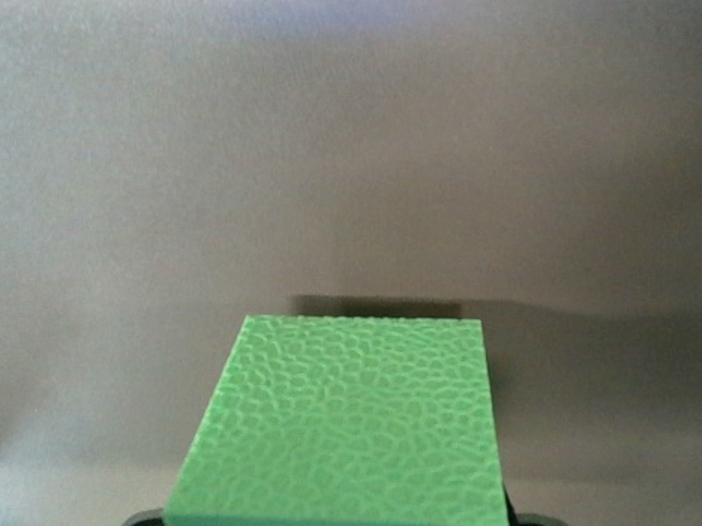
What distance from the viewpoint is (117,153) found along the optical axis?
150 mm

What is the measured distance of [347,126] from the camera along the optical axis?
0.455 ft

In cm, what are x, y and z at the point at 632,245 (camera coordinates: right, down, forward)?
(7.1, -0.5, 14.2)

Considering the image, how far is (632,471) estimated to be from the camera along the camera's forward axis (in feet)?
0.587

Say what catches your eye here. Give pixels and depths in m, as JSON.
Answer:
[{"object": "green block", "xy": [342, 444], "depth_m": 0.112}]

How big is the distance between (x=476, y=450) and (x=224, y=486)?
1.85 inches

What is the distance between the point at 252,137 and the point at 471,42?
0.056 metres

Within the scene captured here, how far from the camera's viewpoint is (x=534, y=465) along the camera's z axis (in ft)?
0.601

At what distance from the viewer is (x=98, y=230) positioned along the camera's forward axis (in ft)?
0.532

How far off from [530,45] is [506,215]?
4.0cm

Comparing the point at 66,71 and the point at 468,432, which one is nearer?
the point at 468,432

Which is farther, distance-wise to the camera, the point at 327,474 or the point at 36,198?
the point at 36,198

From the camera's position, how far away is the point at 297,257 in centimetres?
15.8

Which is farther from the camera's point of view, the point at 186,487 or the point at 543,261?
the point at 543,261

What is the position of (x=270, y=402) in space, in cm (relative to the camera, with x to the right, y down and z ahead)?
(-1.7, 2.9, 12.2)

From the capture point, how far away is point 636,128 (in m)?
0.129

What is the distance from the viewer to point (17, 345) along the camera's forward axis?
187mm

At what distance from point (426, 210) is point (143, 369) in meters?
0.103
